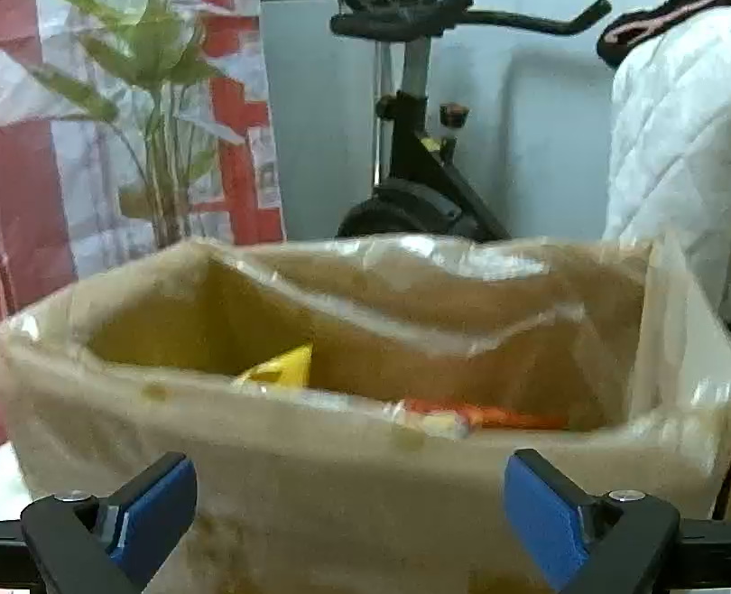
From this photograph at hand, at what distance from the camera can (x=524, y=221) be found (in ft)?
4.931

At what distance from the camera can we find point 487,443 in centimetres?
18.1

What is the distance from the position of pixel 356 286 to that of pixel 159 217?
77.3 centimetres

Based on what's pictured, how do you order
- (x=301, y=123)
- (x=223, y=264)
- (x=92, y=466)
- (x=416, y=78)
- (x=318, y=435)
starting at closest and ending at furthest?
(x=318, y=435), (x=92, y=466), (x=223, y=264), (x=416, y=78), (x=301, y=123)

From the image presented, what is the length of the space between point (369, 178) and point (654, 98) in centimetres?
107.0

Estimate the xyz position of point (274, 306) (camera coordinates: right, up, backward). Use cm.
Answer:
(-5.8, -0.6, -42.9)

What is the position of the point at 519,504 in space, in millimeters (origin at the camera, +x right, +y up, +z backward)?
(28, -38, -117)

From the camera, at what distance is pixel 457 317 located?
38.8cm

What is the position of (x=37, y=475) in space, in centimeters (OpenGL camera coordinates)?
(-14.8, -8.1, -27.2)

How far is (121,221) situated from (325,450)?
3.118 feet

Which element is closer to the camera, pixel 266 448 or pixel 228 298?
pixel 266 448

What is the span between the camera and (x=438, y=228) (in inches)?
50.04

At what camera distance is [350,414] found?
0.634ft

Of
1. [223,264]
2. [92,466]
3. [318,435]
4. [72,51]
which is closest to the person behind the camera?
[318,435]

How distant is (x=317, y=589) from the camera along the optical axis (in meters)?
0.226

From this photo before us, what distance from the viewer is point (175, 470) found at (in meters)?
0.116

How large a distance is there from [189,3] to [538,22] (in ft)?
2.249

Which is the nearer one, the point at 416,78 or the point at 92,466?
the point at 92,466

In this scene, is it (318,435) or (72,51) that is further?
(72,51)

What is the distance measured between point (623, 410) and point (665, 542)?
305 millimetres

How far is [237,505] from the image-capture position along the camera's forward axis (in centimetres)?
22.3

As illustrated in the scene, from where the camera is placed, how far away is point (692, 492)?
0.546 feet

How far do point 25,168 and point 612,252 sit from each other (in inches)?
35.01
